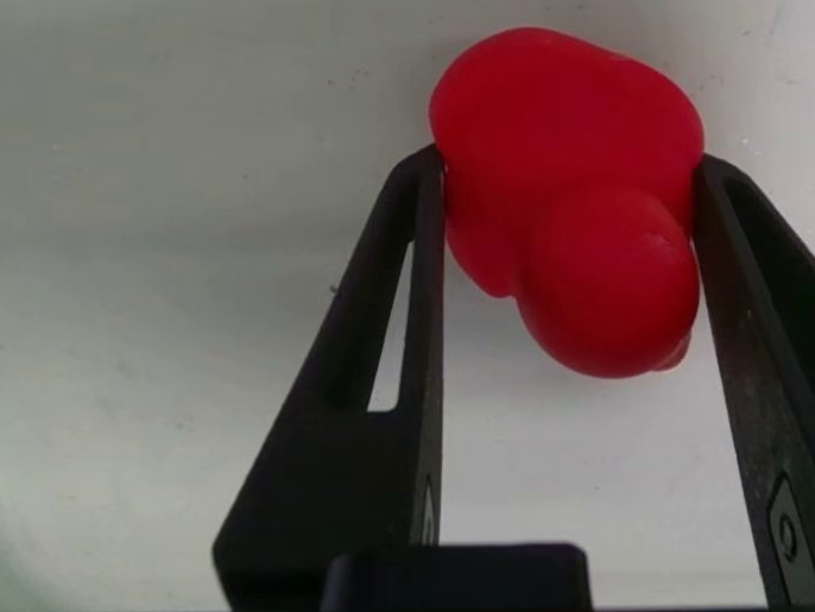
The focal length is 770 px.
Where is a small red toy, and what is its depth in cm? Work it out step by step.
Location: (569, 130)
Edge pixels: (559, 360), (569, 36)
Apparent span = √((569 - 559)² + (360 - 36)²) = 324 px
True span ≈ 5.4 cm
Depth = focal length × true span / apparent span = 770 × 5.4 / 324 = 12.8 cm
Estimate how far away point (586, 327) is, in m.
0.120
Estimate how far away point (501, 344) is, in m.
0.146
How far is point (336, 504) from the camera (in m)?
0.077
